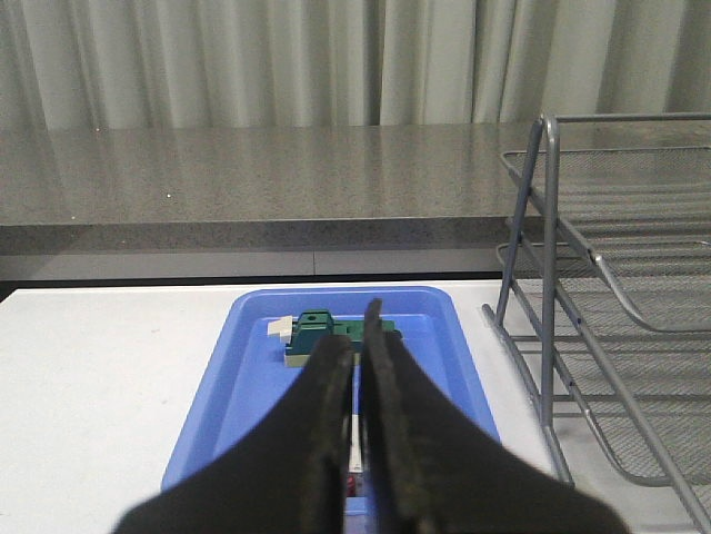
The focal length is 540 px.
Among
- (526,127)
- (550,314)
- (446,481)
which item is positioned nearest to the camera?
(446,481)

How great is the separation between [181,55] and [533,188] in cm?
96.9

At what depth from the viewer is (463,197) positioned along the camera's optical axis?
794mm

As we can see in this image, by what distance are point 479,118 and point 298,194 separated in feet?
1.98

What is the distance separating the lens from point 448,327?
1.973ft

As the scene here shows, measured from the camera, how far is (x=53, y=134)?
1.27 meters

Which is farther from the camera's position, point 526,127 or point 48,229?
point 526,127

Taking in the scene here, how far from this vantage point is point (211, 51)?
1231mm

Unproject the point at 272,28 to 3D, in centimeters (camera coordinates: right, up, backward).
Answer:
(-18.5, 47.2, -121.0)

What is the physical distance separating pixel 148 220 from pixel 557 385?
0.54 meters

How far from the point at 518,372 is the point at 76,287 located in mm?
610

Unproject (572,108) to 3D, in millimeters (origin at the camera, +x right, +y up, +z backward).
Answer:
(497, 307, -1260)

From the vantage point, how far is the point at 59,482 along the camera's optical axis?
457 mm

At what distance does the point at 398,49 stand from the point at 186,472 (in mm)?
1003

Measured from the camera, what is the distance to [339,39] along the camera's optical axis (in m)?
1.20

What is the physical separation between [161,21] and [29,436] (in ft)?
3.07

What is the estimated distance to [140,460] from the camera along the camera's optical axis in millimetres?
477

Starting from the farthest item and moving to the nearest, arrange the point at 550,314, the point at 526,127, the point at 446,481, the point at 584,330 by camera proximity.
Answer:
the point at 526,127 → the point at 550,314 → the point at 584,330 → the point at 446,481

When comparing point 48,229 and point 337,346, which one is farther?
point 48,229

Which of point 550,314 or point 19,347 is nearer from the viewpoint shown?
point 550,314

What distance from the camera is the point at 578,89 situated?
1.24 metres

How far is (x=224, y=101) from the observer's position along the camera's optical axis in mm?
1259

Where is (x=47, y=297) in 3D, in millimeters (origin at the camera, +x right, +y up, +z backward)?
(-422, -75, -750)
